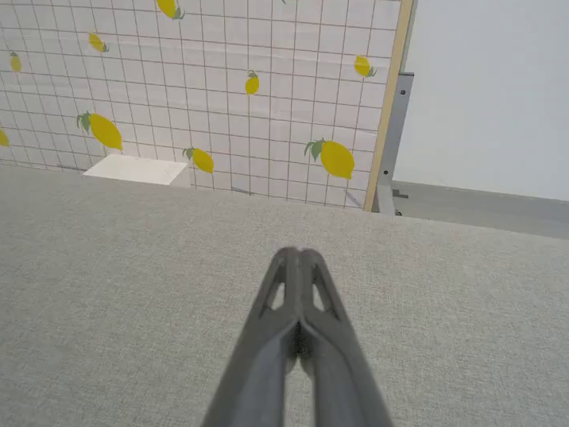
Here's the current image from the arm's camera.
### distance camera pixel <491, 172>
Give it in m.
1.064

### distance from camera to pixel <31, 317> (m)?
0.273

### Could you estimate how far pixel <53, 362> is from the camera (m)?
0.244

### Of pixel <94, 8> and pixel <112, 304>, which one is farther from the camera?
pixel <94, 8>

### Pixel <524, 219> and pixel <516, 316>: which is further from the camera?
pixel <524, 219>

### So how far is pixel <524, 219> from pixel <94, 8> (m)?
1.213

